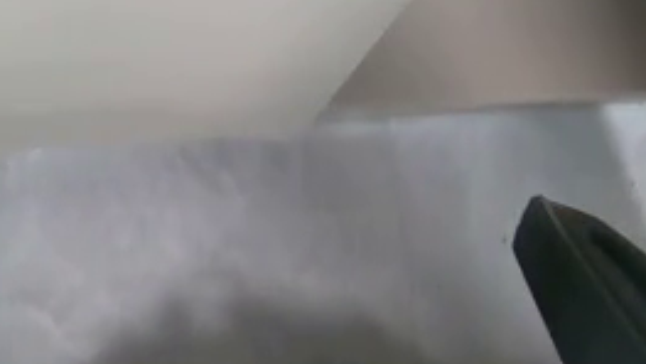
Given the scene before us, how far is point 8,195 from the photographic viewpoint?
763 millimetres

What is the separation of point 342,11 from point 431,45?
0.305 metres

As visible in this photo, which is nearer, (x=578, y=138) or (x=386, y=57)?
(x=386, y=57)

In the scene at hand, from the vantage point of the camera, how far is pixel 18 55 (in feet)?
1.530

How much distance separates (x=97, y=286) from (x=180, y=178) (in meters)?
0.142

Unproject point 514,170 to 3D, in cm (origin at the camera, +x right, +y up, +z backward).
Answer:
(20.1, 1.0, -92.9)

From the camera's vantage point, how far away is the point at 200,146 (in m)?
0.833

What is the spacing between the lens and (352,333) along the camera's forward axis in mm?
833

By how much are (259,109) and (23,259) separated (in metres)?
0.296

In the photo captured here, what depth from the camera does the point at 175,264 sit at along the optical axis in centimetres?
79.7

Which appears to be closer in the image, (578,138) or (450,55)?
(450,55)

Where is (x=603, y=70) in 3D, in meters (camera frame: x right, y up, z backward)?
(0.257, 0.103, -0.829)

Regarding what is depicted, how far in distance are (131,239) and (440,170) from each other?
0.343 m

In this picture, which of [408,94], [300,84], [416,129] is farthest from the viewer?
[416,129]

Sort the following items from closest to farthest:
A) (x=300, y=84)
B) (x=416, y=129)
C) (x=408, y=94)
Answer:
(x=300, y=84) → (x=408, y=94) → (x=416, y=129)

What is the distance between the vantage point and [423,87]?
768 millimetres

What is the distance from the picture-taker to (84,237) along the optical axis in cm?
77.6

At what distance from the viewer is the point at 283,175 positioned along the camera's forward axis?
0.852m

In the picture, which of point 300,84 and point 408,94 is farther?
point 408,94

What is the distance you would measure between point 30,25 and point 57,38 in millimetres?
22

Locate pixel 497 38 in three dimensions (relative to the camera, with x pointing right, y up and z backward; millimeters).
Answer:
(156, 132, -806)

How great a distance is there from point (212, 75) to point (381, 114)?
237 millimetres

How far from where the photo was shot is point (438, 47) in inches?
30.96
